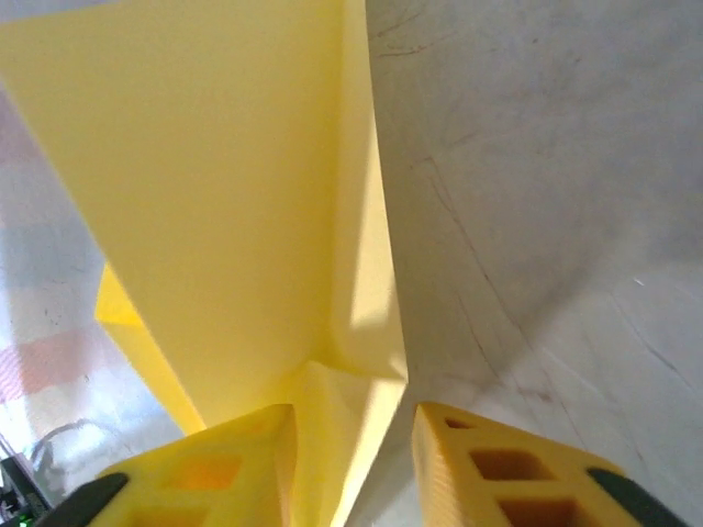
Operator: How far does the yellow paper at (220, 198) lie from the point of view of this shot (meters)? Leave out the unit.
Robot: 0.092
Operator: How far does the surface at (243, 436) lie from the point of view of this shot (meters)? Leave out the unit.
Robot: 0.076
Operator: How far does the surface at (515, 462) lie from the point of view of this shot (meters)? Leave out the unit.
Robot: 0.071
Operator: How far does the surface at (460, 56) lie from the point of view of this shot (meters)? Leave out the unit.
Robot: 0.090
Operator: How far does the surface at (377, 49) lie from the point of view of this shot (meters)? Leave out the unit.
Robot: 0.101
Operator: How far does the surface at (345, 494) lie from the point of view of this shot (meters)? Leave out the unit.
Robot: 0.123
